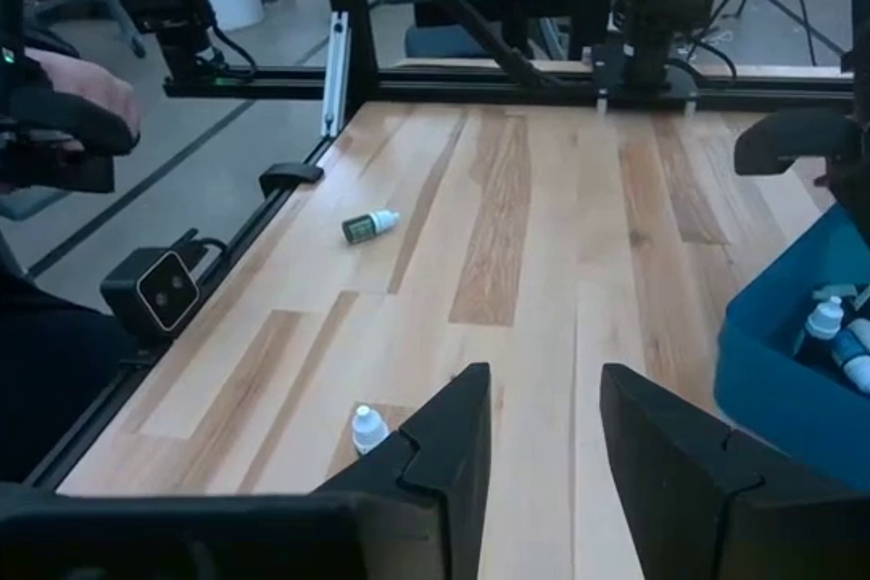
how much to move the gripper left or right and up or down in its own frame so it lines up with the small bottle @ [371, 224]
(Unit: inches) 4.6 in left, then 1.8 in down
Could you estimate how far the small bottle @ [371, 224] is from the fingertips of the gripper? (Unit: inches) around 14.2 in
